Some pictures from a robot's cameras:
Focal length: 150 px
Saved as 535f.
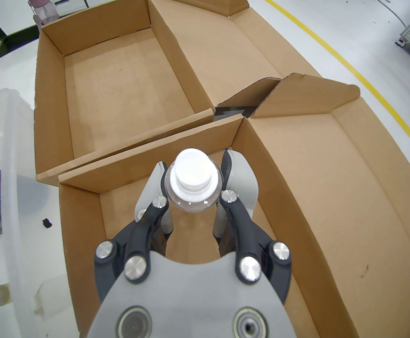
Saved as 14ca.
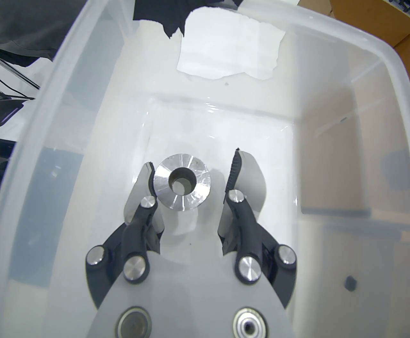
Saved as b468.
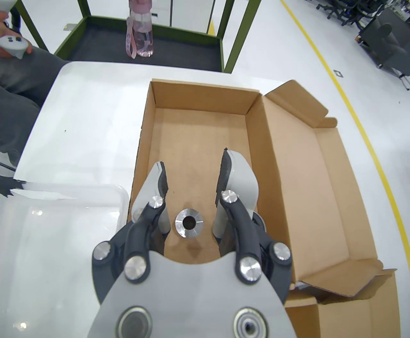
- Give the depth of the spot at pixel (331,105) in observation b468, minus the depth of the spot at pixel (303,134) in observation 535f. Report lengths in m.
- 1.217 meters
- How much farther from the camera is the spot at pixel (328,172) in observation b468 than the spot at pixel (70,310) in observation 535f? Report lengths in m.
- 0.175 meters
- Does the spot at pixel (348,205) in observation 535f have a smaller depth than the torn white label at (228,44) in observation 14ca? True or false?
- false
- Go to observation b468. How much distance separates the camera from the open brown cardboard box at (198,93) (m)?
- 0.299 meters
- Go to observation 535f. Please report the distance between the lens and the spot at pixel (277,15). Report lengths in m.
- 1.434 meters
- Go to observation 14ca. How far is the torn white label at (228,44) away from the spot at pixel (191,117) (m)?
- 0.077 meters
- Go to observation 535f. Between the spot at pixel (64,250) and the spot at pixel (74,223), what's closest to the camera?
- the spot at pixel (64,250)
